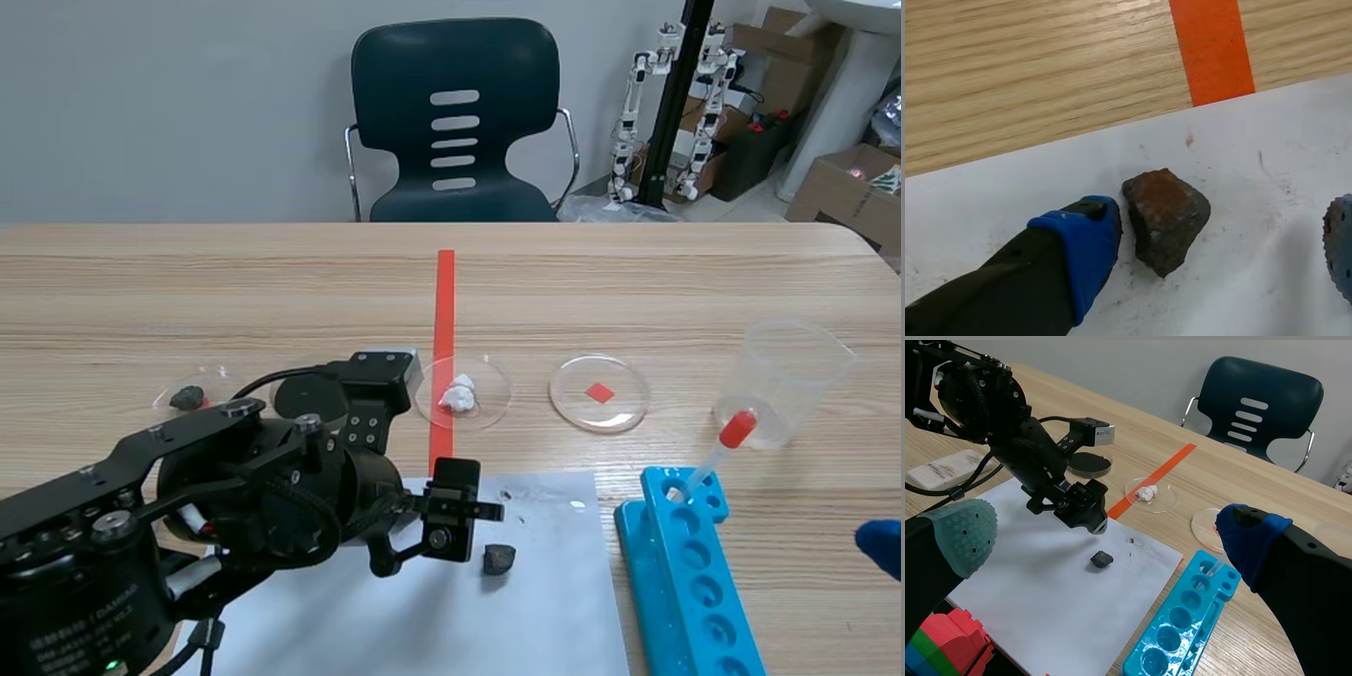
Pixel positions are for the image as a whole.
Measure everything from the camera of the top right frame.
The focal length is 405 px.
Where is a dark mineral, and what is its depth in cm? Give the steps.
Location: (1166, 220)
Edge pixels: (1122, 193), (1191, 243)
Apparent span = √((1191 − 1122)² + (243 − 193)²) = 85 px
Actual span ≈ 2.4 cm
Distance = focal length × actual span ÷ apparent span = 405 × 2.4 ÷ 85 = 11.4 cm
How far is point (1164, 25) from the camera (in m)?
0.113
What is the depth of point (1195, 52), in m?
0.115
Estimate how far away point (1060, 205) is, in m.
0.114
